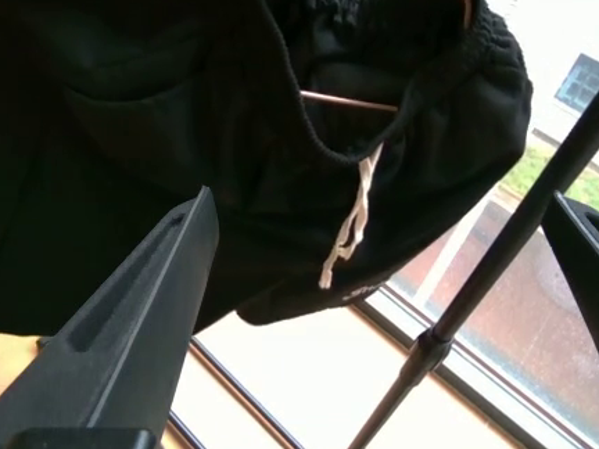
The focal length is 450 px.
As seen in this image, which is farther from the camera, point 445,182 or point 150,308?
point 445,182

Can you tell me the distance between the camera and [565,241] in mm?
132

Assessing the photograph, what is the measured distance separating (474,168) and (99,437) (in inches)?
13.42

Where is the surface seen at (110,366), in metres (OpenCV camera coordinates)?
(-0.037, 0.028, 0.092)

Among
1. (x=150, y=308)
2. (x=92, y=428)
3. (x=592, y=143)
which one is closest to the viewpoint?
(x=92, y=428)

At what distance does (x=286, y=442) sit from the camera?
1065mm

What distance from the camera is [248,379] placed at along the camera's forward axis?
1159mm

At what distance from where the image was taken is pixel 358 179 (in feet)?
1.158

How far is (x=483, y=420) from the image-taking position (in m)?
1.140

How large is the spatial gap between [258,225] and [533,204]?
0.702ft

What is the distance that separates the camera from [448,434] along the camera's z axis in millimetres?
1106

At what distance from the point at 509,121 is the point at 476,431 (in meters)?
1.041

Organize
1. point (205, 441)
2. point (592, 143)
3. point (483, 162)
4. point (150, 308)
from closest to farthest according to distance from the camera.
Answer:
point (150, 308), point (592, 143), point (483, 162), point (205, 441)

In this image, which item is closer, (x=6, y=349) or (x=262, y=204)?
(x=262, y=204)

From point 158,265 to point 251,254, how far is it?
0.911 ft

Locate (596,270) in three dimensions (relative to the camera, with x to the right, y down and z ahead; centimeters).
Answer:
(8.0, 1.3, 11.3)

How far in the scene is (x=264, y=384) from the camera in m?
1.153

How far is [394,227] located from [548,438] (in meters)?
1.051

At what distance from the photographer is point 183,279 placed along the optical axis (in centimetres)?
13.1

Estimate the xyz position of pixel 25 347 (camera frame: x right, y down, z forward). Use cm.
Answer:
(-65.8, 29.8, 115.5)

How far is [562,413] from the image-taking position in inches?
43.28

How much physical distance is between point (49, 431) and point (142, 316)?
3.0 centimetres

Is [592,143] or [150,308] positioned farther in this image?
[592,143]
